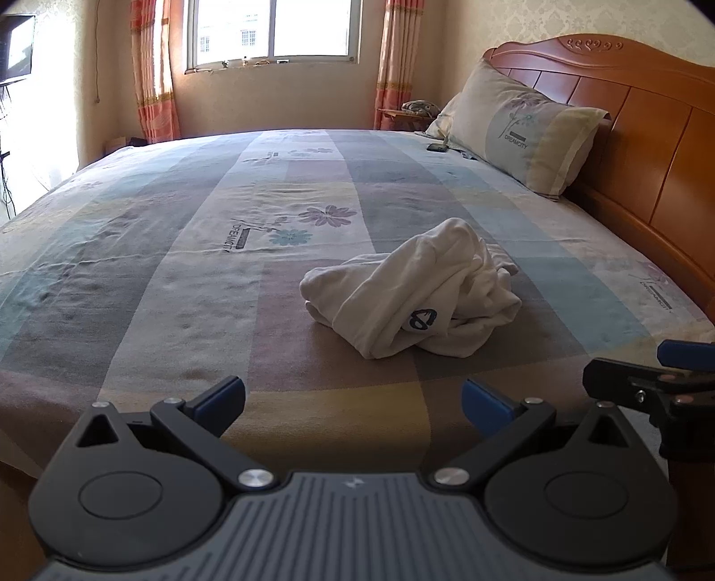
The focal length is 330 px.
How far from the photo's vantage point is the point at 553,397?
30.3cm

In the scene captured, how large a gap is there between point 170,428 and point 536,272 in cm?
56.2

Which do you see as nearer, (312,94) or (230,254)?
(230,254)

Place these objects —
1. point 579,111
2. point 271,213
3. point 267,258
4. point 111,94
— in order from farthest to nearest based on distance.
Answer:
point 111,94 → point 579,111 → point 271,213 → point 267,258

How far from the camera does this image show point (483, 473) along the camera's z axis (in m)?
0.061

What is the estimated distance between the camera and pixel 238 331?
1.187ft

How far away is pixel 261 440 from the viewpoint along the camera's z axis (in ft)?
0.873

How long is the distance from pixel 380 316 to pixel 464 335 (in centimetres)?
9.7

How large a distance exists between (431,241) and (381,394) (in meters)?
0.159

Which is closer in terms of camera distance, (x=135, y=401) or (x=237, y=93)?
(x=135, y=401)

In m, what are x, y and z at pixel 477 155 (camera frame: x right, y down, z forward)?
(0.482, -0.577, 1.156)

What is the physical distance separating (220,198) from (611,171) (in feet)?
3.557

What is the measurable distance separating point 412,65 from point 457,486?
2775mm

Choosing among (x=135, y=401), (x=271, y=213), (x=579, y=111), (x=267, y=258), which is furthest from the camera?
(x=579, y=111)

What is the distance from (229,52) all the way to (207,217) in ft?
7.950

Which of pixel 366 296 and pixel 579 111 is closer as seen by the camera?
pixel 366 296

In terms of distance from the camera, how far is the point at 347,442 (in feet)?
0.905

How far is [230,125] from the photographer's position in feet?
7.442

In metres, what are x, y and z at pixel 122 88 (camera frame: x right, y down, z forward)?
(-1.911, -1.758, 1.807)

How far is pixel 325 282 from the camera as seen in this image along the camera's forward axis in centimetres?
34.2

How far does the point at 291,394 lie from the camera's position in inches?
11.92

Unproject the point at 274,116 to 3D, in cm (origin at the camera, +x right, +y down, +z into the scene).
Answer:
(-63.3, -146.9, 229.1)

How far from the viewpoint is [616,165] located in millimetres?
701
